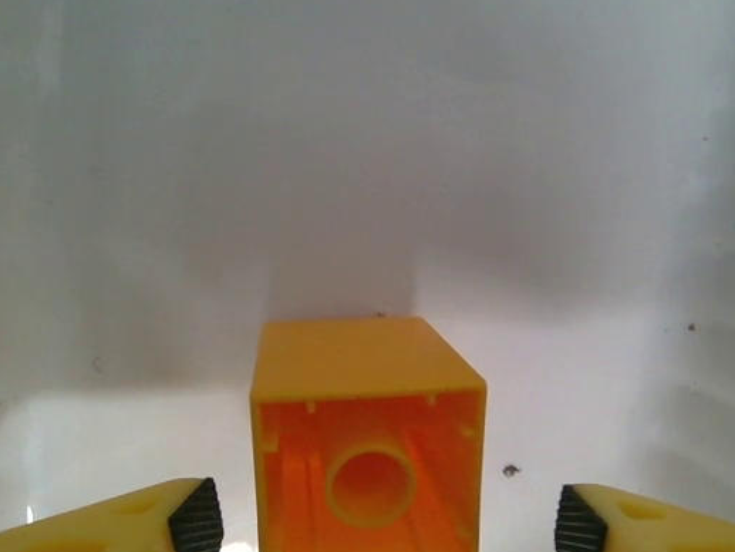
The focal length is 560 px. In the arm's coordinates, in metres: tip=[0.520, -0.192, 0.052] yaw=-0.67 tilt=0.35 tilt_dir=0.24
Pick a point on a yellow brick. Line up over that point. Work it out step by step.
Yellow brick: at (366, 457)
Spot straight below the gripper: (389, 509)
Offset right in the picture ~ -0.006 m
Offset up in the picture ~ 0.014 m
Picture right, in the arm's axes = (cos(yaw), sin(yaw)) = (cos(-0.67), sin(-0.67)) = (0.784, -0.621)
Picture up, in the arm's axes = (-sin(yaw), cos(yaw)) = (0.621, 0.784)
Move = offset right * picture right + offset up * picture up = -0.006 * (0.784, -0.621) + 0.014 * (0.621, 0.784) = (0.004, 0.015) m
Target = tip + move = (0.520, -0.192) + (0.004, 0.015) = (0.524, -0.177) m
Distance to move = sqrt(0.004**2 + 0.015**2) = 0.016 m
Already lined up (within 0.02 m)? 0.016 < 0.02, so yes
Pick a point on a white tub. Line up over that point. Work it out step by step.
White tub: at (366, 130)
Spot straight below the gripper: (389, 509)
Offset right in the picture ~ 0.000 m
Offset up in the picture ~ 0.064 m
Picture right, in the arm's axes = (cos(yaw), sin(yaw)) = (cos(-0.67), sin(-0.67)) = (0.784, -0.621)
Picture up, in the arm's axes = (-sin(yaw), cos(yaw)) = (0.621, 0.784)
Move = offset right * picture right + offset up * picture up = 0.000 * (0.784, -0.621) + 0.064 * (0.621, 0.784) = (0.040, 0.050) m
Target = tip + move = (0.520, -0.192) + (0.040, 0.050) = (0.560, -0.142) m
Distance to move = sqrt(0.040**2 + 0.050**2) = 0.064 m
Already lined up (within 0.02 m)? 0.064 >= 0.02, so no
